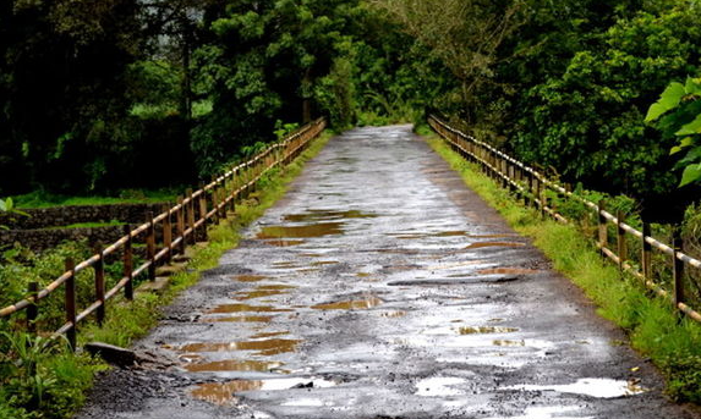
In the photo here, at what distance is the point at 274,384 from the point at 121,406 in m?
1.29

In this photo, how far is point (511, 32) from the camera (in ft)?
123

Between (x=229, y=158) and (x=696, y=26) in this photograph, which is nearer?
(x=696, y=26)

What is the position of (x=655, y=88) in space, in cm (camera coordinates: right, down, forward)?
(890, -354, 3354)

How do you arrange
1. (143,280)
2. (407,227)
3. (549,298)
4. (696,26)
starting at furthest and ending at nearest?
(696,26) > (407,227) > (143,280) > (549,298)

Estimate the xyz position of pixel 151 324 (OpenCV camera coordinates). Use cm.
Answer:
(-217, 125, 1252)

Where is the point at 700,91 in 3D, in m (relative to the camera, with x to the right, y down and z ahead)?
(1.76, -0.60, 5.76)

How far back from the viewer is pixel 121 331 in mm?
11467

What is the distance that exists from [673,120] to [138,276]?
10315mm

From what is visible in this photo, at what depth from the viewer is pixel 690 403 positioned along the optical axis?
27.7 ft

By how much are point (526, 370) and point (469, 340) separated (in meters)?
1.37

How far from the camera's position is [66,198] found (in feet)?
140

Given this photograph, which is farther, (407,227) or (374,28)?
(374,28)

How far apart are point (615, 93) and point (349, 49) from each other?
1579 cm

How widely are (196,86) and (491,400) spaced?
37.6 metres

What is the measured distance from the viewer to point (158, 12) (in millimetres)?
45350

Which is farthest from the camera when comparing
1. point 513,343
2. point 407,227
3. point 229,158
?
point 229,158

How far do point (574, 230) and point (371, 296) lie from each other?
455 cm

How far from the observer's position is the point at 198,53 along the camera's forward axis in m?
44.8

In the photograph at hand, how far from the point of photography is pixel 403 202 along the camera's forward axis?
81.7ft

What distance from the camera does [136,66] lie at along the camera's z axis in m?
42.1

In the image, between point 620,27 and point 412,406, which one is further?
point 620,27

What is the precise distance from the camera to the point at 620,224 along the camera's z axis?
14004 mm
